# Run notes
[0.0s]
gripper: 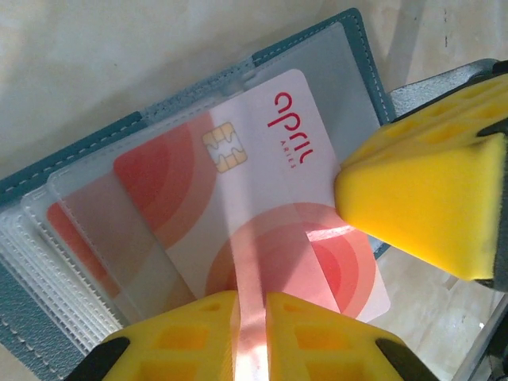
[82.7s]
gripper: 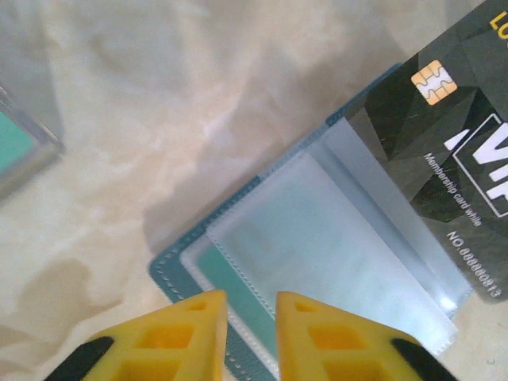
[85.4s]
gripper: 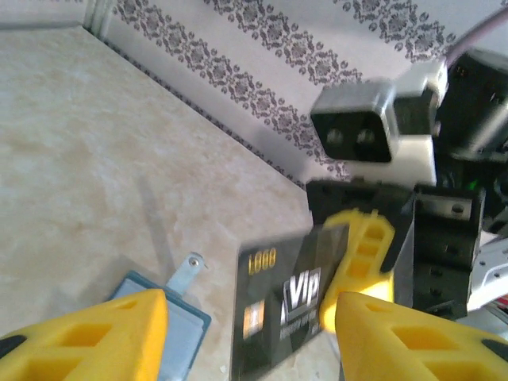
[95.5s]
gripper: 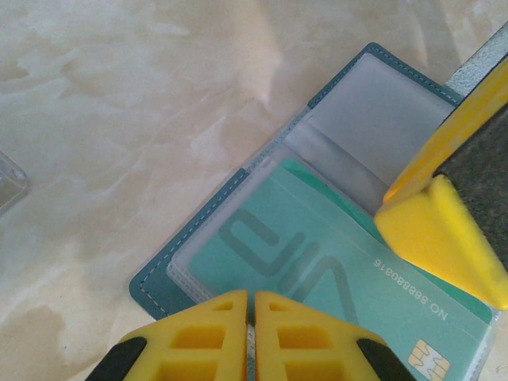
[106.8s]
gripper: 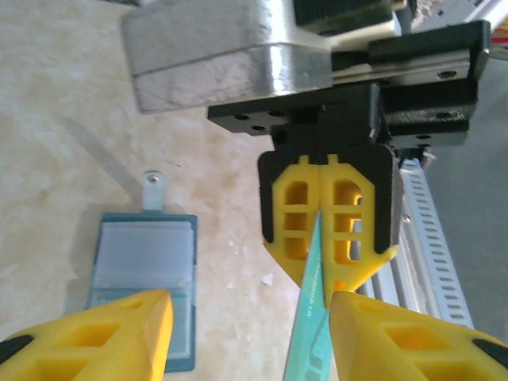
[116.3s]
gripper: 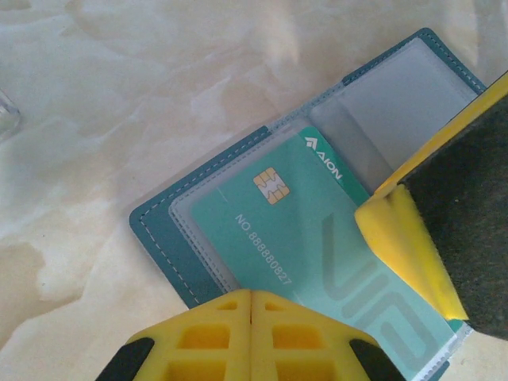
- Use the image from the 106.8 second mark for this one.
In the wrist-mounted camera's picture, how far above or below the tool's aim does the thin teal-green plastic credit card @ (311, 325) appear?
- You need 2.1 centimeters down.
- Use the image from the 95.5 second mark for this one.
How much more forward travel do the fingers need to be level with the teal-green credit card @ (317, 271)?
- 1.5 centimeters from the fingertips.
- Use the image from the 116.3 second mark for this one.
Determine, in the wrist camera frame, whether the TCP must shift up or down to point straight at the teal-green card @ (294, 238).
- It's up.
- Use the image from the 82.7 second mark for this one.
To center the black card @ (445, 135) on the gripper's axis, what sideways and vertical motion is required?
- Needs 5.9 centimeters to the right and 4.6 centimeters up to point at the black card @ (445, 135).
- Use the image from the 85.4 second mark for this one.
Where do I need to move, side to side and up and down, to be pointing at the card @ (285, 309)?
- Jog 1.4 centimeters to the right and 2.5 centimeters down.
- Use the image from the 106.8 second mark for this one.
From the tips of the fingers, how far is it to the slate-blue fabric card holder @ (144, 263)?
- approx 25.3 centimeters
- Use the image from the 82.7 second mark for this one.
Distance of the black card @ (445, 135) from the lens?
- Its depth is about 9.5 centimeters.
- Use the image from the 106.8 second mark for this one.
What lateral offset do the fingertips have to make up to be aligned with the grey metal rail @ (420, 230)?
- Something like 22.7 centimeters to the right.
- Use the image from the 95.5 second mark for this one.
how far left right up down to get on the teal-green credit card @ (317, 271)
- Shift it 2.3 centimeters to the right and 0.1 centimeters up.
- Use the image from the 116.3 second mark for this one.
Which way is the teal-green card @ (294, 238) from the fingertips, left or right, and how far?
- 1.4 centimeters to the right, more or less.
